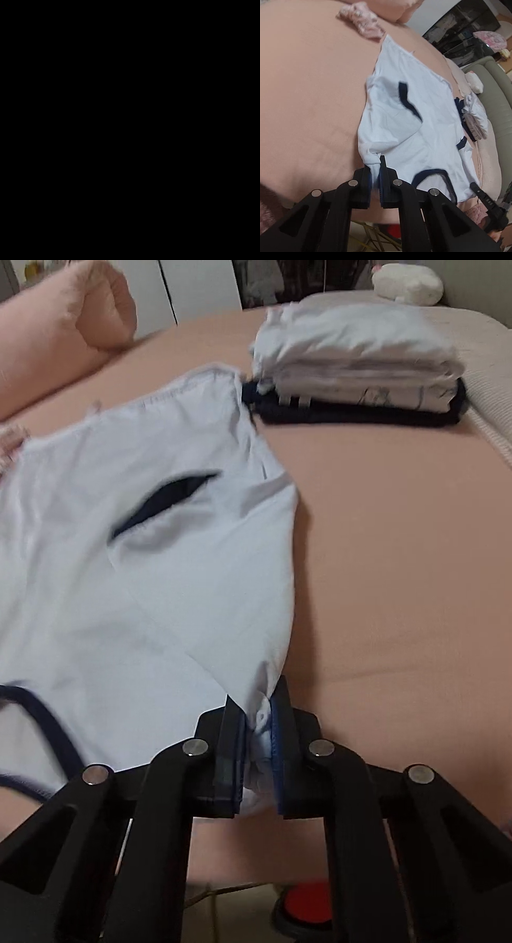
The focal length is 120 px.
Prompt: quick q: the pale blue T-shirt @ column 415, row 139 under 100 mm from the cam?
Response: no

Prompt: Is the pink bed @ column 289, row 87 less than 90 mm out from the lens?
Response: no

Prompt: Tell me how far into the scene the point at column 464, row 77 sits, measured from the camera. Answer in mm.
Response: Looks like 976 mm.

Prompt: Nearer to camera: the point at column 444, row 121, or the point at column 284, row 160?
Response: The point at column 284, row 160, I think.

